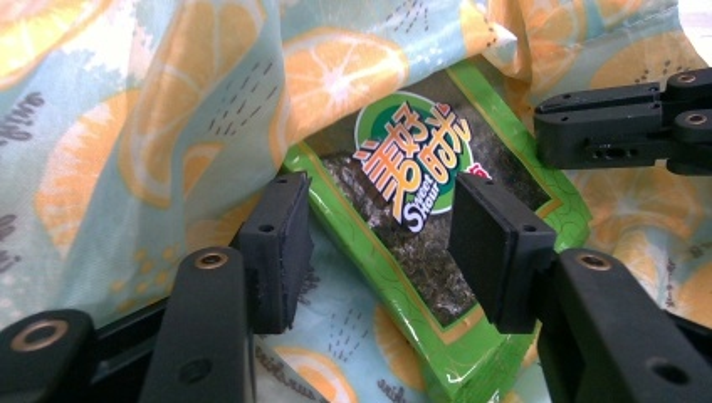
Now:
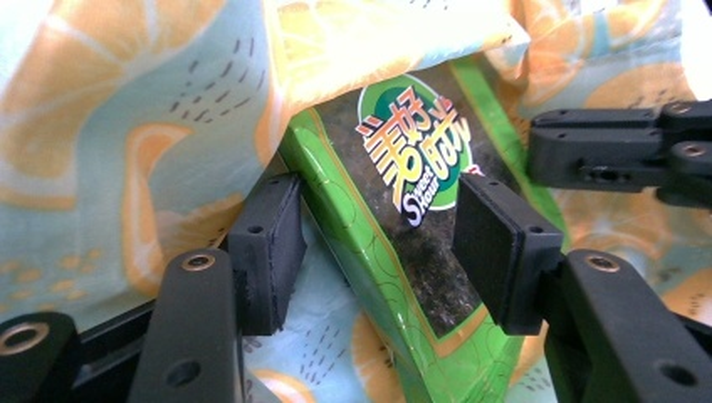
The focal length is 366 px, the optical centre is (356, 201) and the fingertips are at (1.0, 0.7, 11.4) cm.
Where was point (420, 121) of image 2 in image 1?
[417, 133]
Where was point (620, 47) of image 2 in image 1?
[615, 25]
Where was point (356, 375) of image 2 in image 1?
[381, 353]
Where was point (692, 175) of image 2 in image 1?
[696, 143]
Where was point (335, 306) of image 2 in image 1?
[356, 292]
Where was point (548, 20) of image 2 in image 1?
[541, 11]
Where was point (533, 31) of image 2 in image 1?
[529, 23]
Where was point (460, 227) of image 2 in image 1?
[456, 229]
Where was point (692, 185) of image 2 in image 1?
[700, 153]
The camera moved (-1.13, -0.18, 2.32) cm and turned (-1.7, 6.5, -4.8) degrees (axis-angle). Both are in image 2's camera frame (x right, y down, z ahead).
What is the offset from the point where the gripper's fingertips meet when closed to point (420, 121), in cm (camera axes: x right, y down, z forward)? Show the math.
Same point in image 1: (417, 133)
Lens distortion: small
With the camera's turn undone = (417, 133) rotated by (1.7, -6.5, 4.8) degrees = (381, 126)
Disparity in x = 381 − 420 = -39 px
Pixels from centre = 381 − 356 = 25 px
Depth = (focal length × move right − pixels from centre × move ahead) / disparity = (366 × (-1.13) − 25 × 2.32) / (-39) = (-413.58 − 58) / (-39) = -471.58 / (-39) = 12.1 cm
Right of the camera = (x − centre x) × depth / focal length = (420 − 356) × 12.1 / 366 = 2.1 cm
Down from the camera = (y − centre y) × depth / focal length = (121 − 201) × 12.1 / 366 = -2.6 cm
From the fingertips = (right, down, depth) − fingertips = (2.1, -2.6, 12.1) − (1.0, 0.7, 11.4) = (1.1, -3.3, 0.7) cm
Between the fingers? no
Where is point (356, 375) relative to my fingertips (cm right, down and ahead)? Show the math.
Same point in image 1: (381, 353)
Lens distortion: small
With the camera's turn undone = (381, 353) rotated by (1.7, -6.5, 4.8) degrees = (327, 340)
Disparity in y = 340 − 375 = -35 px
Pixels from centre = 340 − 201 = 139 px
Depth = (focal length × move down − pixels from centre × move ahead) / disparity = (366 × (-0.18) − 139 × 2.32) / (-35) = (-65.88 − 322.48) / (-35) = -388.36 / (-35) = 11.1 cm
Right of the camera = (x − centre x) × depth / focal length = (356 − 356) × 11.1 / 366 = 0.0 cm
Down from the camera = (y − centre y) × depth / focal length = (375 − 201) × 11.1 / 366 = 5.3 cm
From the fingertips = (right, down, depth) − fingertips = (0.0, 5.3, 11.1) − (1.0, 0.7, 11.4) = (-1.0, 4.6, -0.3) cm
Between the fingers? no
